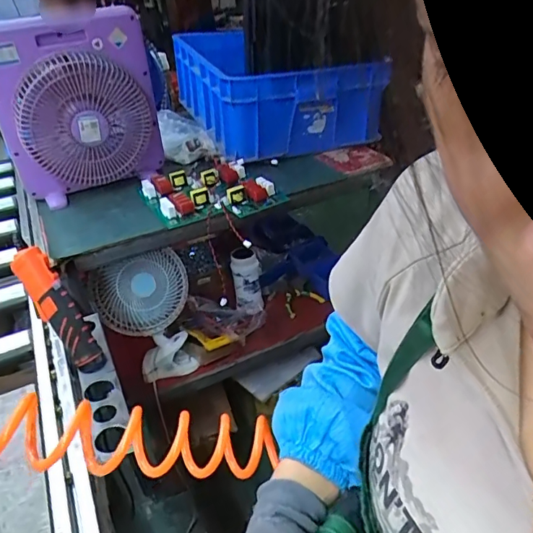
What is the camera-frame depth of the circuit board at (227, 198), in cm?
101.1
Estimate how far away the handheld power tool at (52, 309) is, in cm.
67.5
